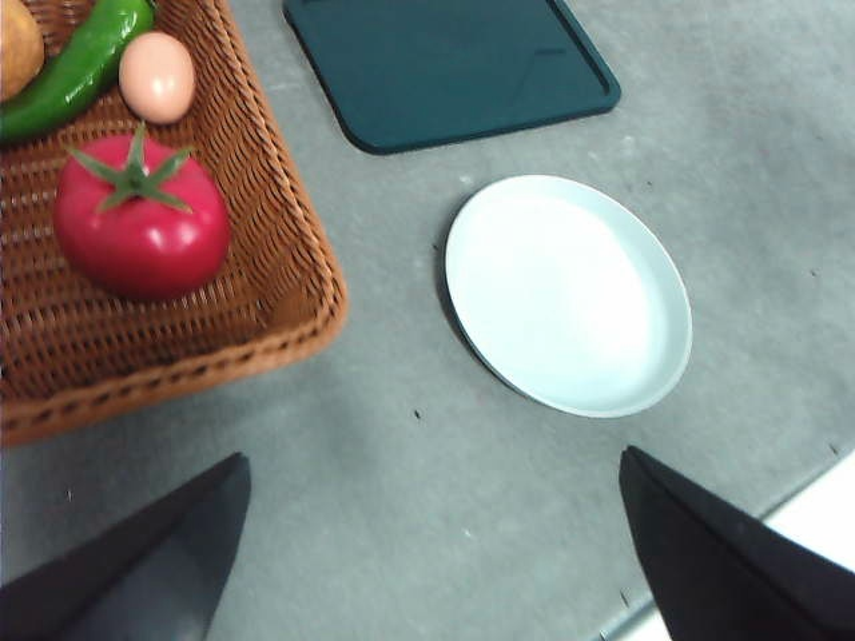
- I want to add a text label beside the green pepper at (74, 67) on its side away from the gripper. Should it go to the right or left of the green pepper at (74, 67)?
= left
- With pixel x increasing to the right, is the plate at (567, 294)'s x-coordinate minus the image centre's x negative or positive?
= positive
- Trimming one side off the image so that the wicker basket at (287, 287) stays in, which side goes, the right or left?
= right
